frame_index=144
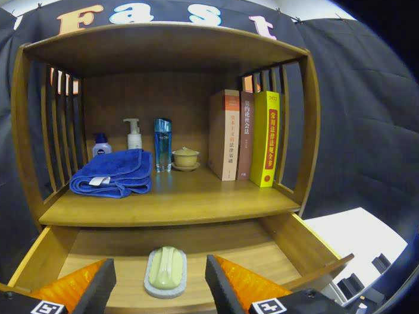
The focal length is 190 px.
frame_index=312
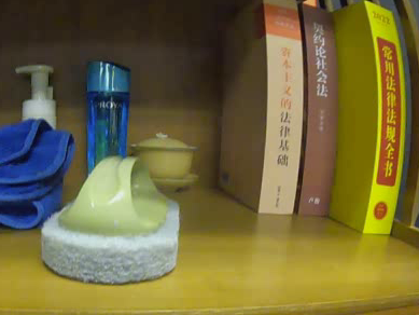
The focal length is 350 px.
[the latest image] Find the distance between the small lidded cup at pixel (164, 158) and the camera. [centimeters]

Around 41.5 cm

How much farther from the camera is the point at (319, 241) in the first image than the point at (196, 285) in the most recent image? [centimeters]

13.5 cm

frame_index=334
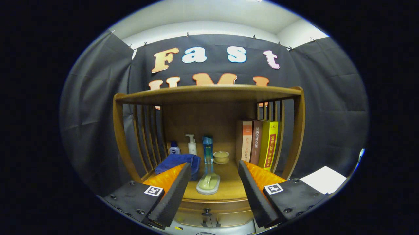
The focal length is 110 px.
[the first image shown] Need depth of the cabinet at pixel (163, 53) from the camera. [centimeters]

Around 40.7 cm

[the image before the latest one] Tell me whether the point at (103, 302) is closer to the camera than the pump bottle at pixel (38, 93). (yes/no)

Yes

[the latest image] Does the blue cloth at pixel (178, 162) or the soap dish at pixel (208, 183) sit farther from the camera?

The blue cloth

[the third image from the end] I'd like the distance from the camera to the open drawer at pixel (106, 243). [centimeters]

Around 36.6 cm

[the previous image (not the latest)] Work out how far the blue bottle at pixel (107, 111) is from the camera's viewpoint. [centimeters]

Around 42.2 cm

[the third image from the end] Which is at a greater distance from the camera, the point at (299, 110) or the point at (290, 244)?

The point at (299, 110)

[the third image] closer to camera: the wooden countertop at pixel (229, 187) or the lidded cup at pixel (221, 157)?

The wooden countertop

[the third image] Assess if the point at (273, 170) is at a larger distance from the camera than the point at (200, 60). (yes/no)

No

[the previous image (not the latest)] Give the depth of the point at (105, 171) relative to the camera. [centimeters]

Around 19.2 cm

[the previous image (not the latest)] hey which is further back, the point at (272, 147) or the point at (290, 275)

The point at (272, 147)

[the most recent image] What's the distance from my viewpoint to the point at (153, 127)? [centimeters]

Around 47.9 cm

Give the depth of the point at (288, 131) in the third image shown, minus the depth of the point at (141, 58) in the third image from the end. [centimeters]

36.4 cm

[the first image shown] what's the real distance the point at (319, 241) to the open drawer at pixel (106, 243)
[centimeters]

Around 47.0 cm

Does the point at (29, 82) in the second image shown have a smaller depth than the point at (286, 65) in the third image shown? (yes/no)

Yes

